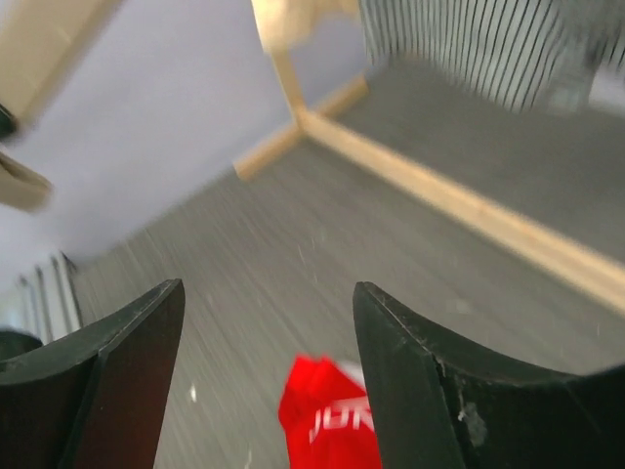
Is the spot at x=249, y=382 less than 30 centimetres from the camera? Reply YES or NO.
NO.

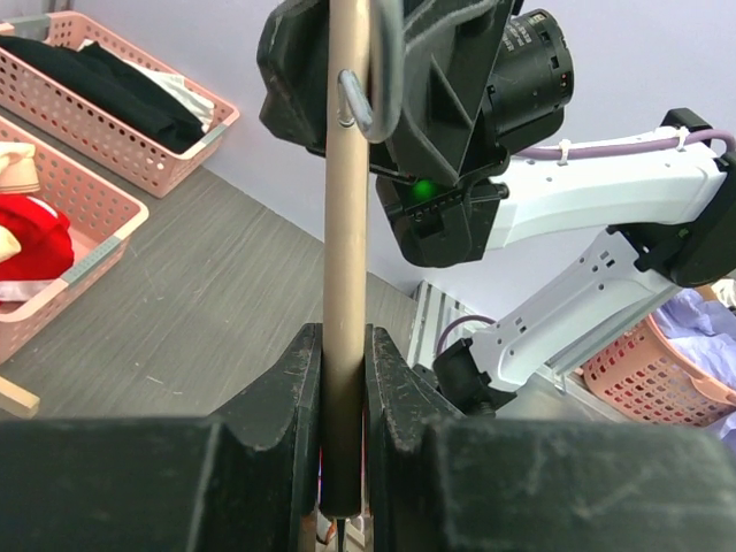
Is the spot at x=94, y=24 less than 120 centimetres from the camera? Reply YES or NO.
YES.

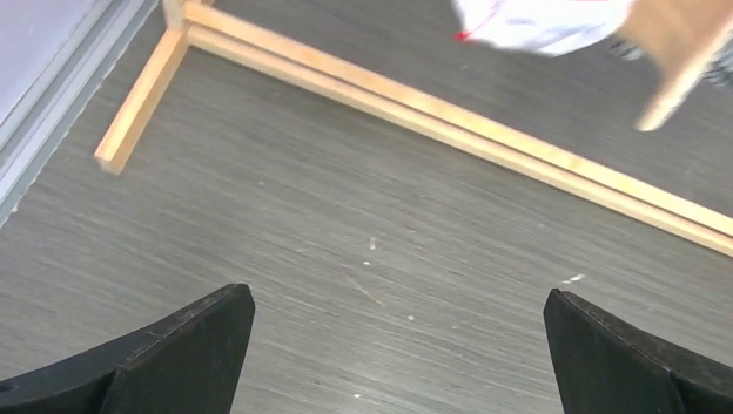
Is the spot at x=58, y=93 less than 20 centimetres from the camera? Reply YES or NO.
NO.

